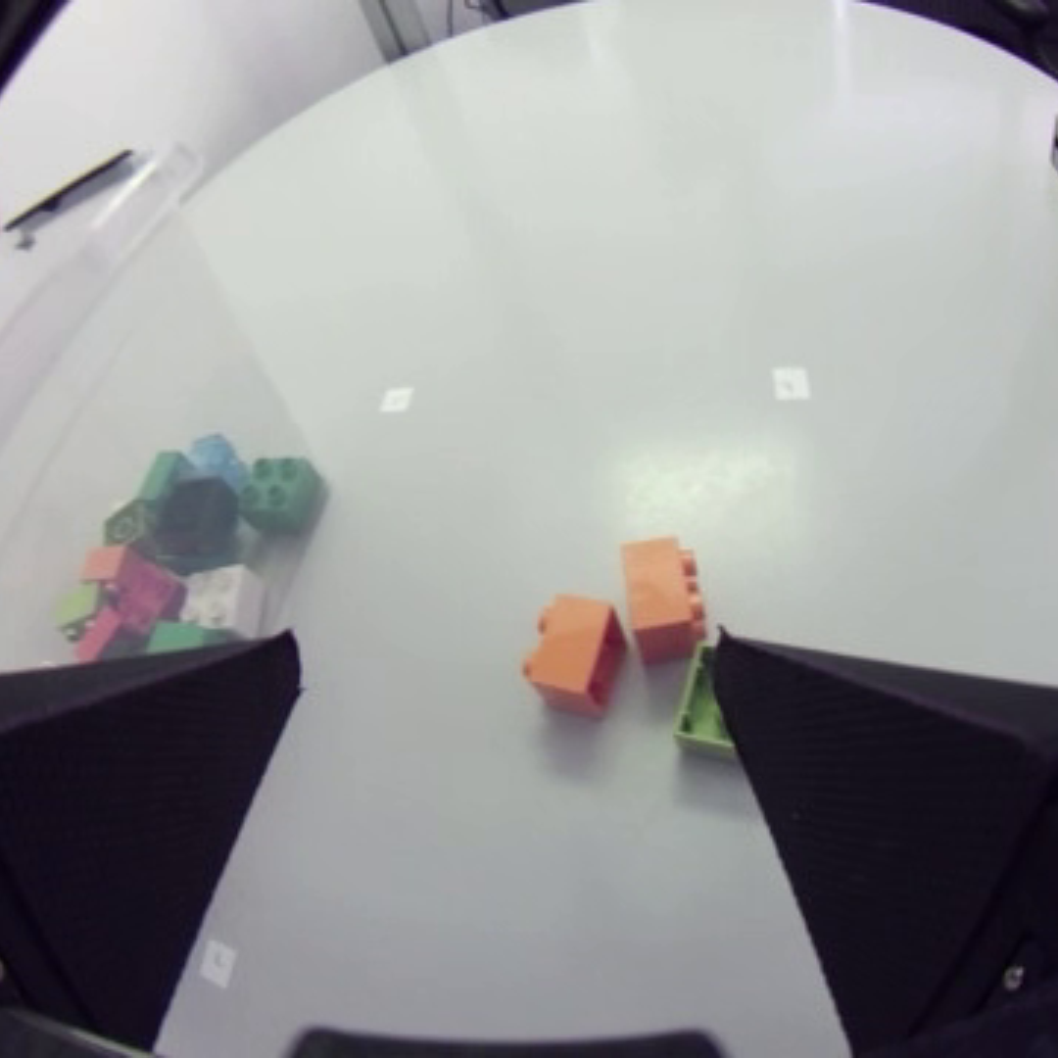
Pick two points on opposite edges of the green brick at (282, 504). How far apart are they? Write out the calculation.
Real span ~ 3.3 cm
Edge pixels: (282, 459), (282, 533)
Apparent span = 533 - 459 = 74 px
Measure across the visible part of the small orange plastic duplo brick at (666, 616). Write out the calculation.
Real span ~ 3.9 cm
Edge pixels: (654, 542), (673, 658)
Apparent span = sqrt((673 - 654)**2 + (658 - 542)**2) = 118 px
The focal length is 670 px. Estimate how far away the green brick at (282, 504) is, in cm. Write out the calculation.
Distance from the camera = focal length * real span / apparent span = 670 * 3.3 / 74 = 29.9 cm
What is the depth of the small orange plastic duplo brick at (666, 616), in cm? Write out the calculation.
Distance from the camera = focal length * real span / apparent span = 670 * 3.9 / 118 = 22.1 cm
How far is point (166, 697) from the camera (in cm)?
6.5
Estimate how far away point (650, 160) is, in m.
0.417
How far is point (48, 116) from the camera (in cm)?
52.4
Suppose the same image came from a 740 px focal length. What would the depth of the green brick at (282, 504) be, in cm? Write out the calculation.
Distance from the camera = focal length * real span / apparent span = 740 * 3.3 / 74 = 33.0 cm
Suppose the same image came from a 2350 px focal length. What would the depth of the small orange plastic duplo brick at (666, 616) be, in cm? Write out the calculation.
Distance from the camera = focal length * real span / apparent span = 2350 * 3.9 / 118 = 77.7 cm
